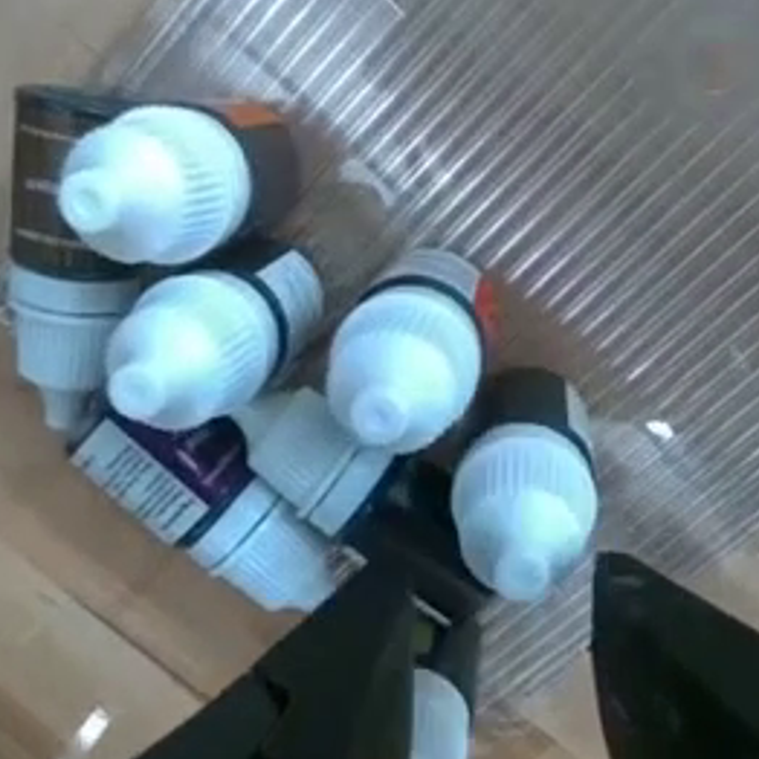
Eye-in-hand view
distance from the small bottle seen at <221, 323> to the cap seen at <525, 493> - 0.041 metres
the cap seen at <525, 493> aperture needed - 0.019 metres
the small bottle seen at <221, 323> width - 0.016 metres
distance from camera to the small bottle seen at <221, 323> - 0.110 metres
